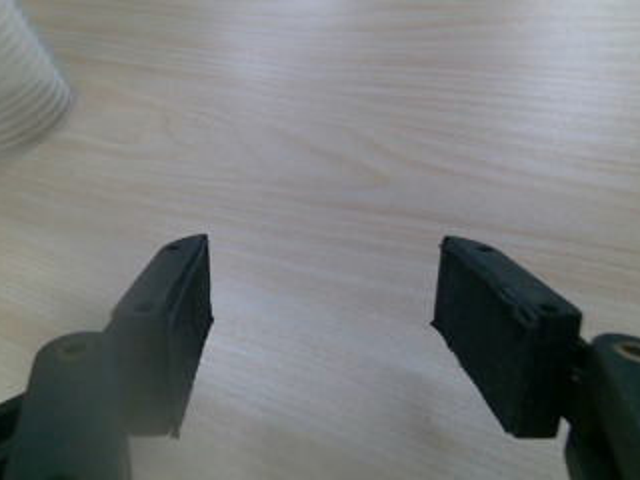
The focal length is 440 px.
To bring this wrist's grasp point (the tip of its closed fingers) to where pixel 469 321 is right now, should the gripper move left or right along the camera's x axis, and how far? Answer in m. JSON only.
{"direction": "right", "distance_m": 0.031}

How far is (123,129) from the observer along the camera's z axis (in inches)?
8.51

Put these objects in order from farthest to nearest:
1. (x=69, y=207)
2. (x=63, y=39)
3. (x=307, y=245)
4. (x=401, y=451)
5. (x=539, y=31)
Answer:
1. (x=63, y=39)
2. (x=539, y=31)
3. (x=69, y=207)
4. (x=307, y=245)
5. (x=401, y=451)

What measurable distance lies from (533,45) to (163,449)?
24.3cm

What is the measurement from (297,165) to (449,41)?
0.114m

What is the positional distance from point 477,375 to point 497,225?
0.091 m

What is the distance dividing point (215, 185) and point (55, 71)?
12.1 centimetres

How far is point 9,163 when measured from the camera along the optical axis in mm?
210

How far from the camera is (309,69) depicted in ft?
0.756

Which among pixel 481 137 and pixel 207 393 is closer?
pixel 207 393

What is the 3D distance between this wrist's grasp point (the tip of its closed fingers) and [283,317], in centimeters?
4.6

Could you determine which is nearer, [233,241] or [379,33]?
[233,241]

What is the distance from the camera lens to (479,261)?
0.296 ft

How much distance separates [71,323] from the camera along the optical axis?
0.156 metres

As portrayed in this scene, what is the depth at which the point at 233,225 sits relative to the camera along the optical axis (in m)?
0.176

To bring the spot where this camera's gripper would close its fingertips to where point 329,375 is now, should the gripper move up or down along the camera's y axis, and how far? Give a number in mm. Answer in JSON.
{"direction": "down", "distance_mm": 37}

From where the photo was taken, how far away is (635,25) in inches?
8.91

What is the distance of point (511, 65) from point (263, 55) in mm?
128

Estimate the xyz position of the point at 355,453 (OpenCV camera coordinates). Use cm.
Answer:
(1.0, 6.2, 12.7)

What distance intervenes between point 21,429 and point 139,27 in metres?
0.288

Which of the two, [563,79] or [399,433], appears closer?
[399,433]

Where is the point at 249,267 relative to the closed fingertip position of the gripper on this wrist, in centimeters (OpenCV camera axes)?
(-2.7, 0.4, 5.2)

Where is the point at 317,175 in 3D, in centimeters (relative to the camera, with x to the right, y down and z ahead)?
(-0.2, -2.8, 18.8)

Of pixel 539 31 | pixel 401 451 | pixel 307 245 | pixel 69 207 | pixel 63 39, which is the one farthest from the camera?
pixel 63 39

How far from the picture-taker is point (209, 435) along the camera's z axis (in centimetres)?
13.1

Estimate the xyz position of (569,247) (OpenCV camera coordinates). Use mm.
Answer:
(87, 2, 160)

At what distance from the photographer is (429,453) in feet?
0.412
